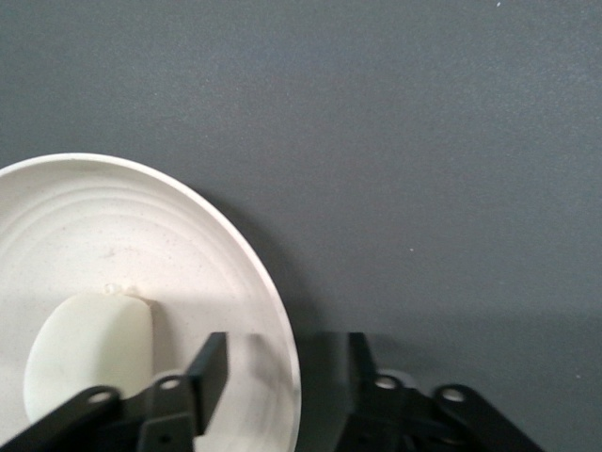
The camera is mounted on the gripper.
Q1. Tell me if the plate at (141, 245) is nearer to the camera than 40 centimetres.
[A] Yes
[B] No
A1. [A]

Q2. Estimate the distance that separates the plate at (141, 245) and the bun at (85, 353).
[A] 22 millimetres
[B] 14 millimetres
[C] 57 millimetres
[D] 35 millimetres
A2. [C]

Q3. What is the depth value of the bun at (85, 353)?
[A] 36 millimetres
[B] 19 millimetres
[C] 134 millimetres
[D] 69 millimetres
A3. [C]

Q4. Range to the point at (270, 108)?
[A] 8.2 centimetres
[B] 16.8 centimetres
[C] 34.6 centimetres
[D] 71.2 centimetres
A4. [B]

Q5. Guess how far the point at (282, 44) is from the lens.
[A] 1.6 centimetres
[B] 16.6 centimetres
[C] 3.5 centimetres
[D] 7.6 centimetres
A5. [B]

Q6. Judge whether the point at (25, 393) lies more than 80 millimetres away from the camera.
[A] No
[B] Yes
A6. [B]

